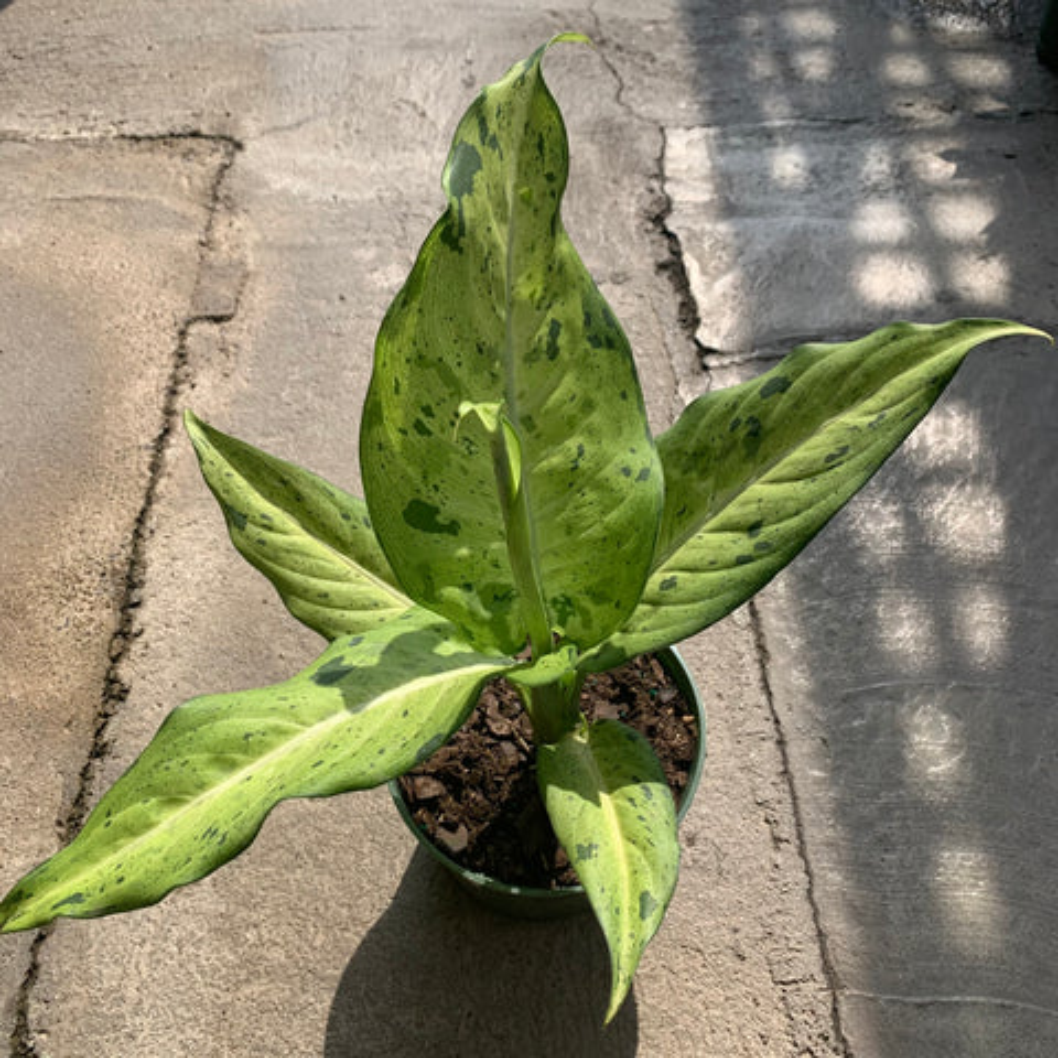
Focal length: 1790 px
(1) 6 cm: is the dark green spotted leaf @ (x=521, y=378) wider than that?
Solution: yep
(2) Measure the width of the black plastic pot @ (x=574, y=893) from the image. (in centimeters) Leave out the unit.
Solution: 14.2
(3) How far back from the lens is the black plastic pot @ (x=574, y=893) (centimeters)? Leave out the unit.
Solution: 82.0
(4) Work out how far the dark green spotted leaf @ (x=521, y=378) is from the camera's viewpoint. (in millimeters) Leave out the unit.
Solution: 703
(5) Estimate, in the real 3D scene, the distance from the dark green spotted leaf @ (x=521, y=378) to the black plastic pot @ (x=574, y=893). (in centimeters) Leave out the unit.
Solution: 25.6
